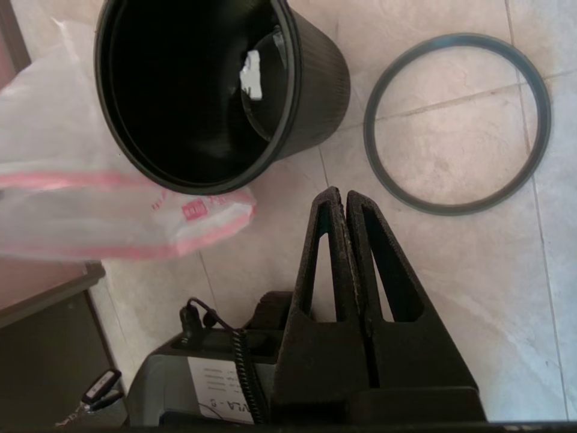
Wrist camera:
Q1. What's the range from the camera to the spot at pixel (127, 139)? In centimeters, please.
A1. Relative to the camera, the spot at pixel (127, 139) sits at a depth of 47.2 centimeters.

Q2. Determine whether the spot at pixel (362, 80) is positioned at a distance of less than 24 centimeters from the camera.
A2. no

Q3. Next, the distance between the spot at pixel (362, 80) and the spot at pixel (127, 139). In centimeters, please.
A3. The 3D distance between the spot at pixel (362, 80) and the spot at pixel (127, 139) comes to 34.3 centimeters.

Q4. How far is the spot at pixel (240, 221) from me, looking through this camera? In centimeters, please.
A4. From the viewpoint of this photo, the spot at pixel (240, 221) is 62.6 centimeters away.

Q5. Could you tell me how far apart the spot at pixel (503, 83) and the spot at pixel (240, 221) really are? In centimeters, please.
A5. The estimated distance from the spot at pixel (240, 221) to the spot at pixel (503, 83) is 43.3 centimeters.

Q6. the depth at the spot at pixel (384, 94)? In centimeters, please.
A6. The distance from the camera to the spot at pixel (384, 94) comes out to 57.3 centimeters.

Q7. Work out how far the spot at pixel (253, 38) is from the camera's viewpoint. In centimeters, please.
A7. Seen from the camera, the spot at pixel (253, 38) lies at a depth of 62.1 centimeters.

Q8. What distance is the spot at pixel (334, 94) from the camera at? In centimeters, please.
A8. Relative to the camera, the spot at pixel (334, 94) sits at a depth of 51.5 centimeters.

